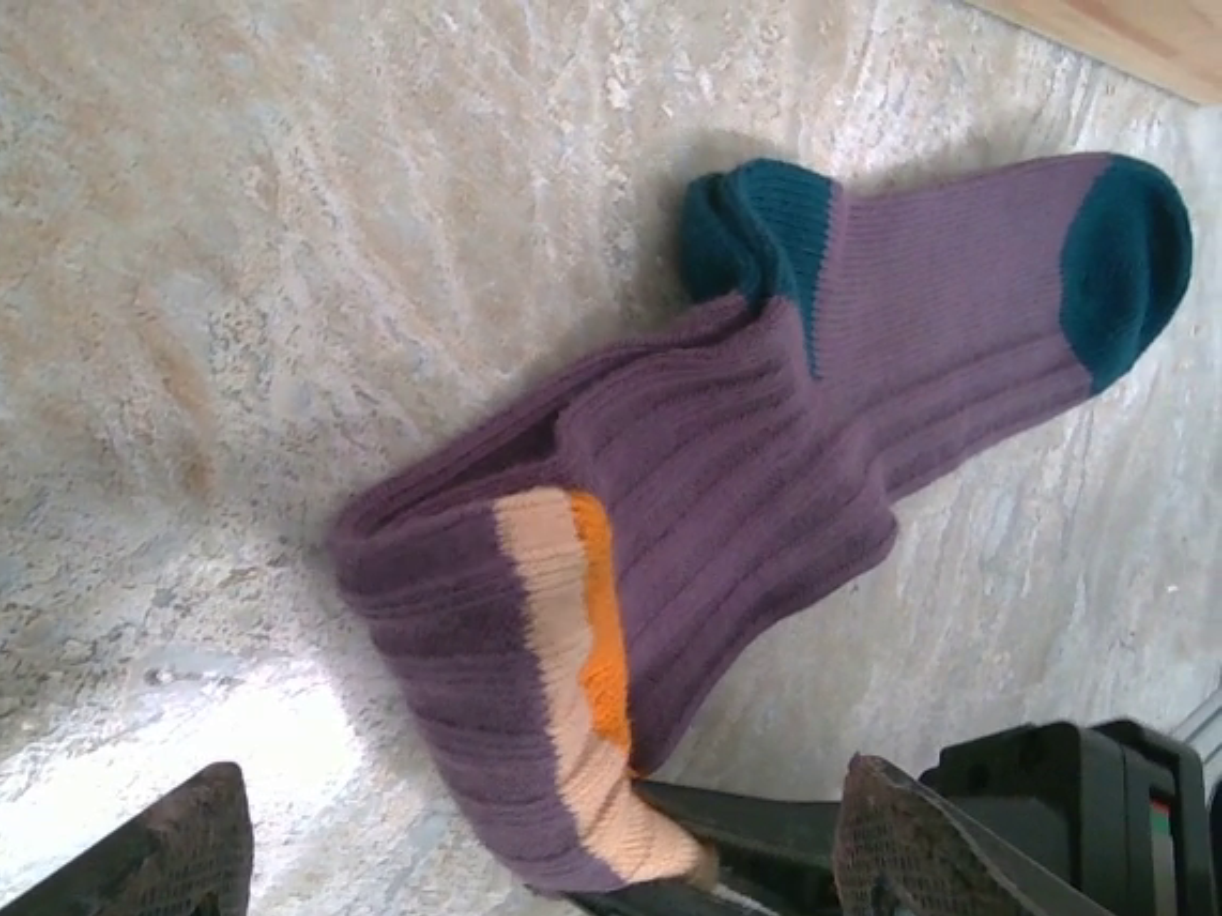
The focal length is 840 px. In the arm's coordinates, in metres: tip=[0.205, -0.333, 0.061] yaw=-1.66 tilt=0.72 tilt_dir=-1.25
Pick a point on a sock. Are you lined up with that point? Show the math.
Sock: pixel (991, 298)
Spot straight below the gripper: (339, 668)
Gap right in the image ≈ 0.187 m
Gap up in the image ≈ 0.061 m
Image right, in the arm's axes = (cos(yaw), sin(yaw)) = (cos(-1.66), sin(-1.66)) = (-0.089, -0.996)
Image up, in the arm's axes = (-sin(yaw), cos(yaw)) = (0.996, -0.089)
Move = gap right * image right + gap up * image up = 0.187 * (-0.089, -0.996) + 0.061 * (0.996, -0.089) = (0.044, -0.192) m
New position = tip + move = (0.205, -0.333) + (0.044, -0.192) = (0.249, -0.525) m
Length of the move = sqrt(0.044^2 + (-0.192)^2) = 0.197 m
Lined up (within 0.02 m)? 0.197 >= 0.02, so no
